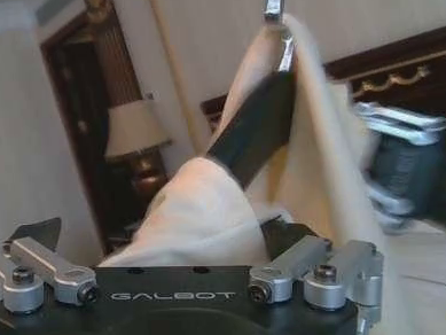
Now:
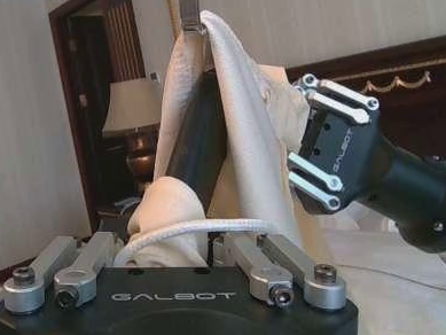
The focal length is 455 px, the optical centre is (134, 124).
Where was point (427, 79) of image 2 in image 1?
[421, 75]
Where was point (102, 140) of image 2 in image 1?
[106, 165]
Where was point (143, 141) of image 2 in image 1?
[148, 162]
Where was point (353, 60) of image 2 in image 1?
[347, 62]
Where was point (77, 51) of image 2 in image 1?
[71, 78]
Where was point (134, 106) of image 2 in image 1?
[135, 128]
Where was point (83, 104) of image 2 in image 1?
[83, 131]
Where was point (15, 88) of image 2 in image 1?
[14, 122]
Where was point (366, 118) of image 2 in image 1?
moved
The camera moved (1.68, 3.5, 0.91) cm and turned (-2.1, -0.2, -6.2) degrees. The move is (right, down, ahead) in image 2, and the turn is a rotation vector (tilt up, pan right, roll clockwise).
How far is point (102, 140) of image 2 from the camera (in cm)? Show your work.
In image 1: (106, 165)
Lens distortion: small
Without the rotation = (106, 165) rotated by (2.1, 0.2, 6.2) degrees = (104, 145)
Shift in y = 145 - 140 = 5 px, too small to triangulate
Depth by eye ≈ 376.1 cm
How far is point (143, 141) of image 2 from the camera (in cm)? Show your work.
In image 1: (148, 162)
Lens distortion: small
Without the rotation = (148, 162) rotated by (2.1, 0.2, 6.2) degrees = (146, 147)
Shift in y = 147 - 141 = 6 px, too small to triangulate
Depth by eye ≈ 276.1 cm
